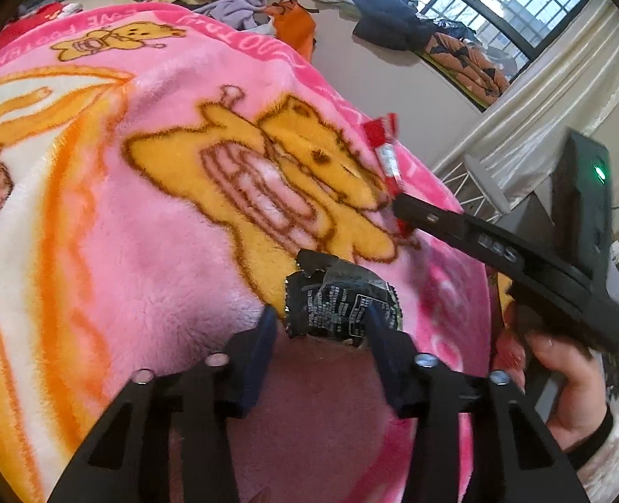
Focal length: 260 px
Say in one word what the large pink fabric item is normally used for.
Warmth
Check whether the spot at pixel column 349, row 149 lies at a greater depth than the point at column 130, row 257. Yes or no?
yes
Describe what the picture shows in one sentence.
A black gripper is poised over a crumpled black wrapper on a pink blanket with yellow cartoon bears, while a hand holds a black device on the right and clothes are piled in the background.
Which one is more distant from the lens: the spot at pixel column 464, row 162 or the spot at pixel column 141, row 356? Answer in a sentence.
Checking the spot at pixel column 464, row 162 against the spot at pixel column 141, row 356, the farther from the camera turns out to be the spot at pixel column 464, row 162.
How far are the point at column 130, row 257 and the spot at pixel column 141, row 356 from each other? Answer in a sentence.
Between the point at column 130, row 257 and the spot at pixel column 141, row 356, the distance is 3.9 cm.
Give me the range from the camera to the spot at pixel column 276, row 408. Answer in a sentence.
The z-distance from the camera to the spot at pixel column 276, row 408 is 8.9 cm.
